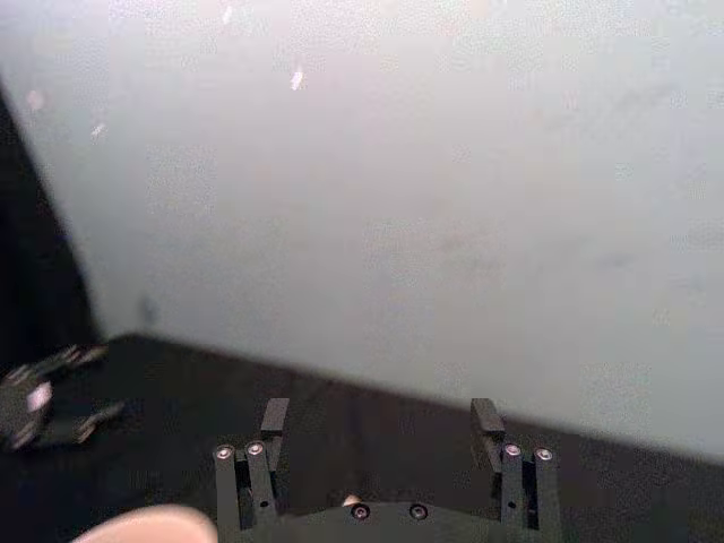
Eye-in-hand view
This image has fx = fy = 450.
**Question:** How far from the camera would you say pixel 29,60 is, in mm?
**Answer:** About 737 mm

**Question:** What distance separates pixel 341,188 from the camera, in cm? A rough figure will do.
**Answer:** About 48 cm

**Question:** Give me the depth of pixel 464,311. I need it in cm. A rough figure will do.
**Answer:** About 45 cm

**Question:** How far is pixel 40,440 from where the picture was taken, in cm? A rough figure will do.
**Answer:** About 34 cm

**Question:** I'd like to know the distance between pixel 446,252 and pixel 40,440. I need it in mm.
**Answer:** About 375 mm

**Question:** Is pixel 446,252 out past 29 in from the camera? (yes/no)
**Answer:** No

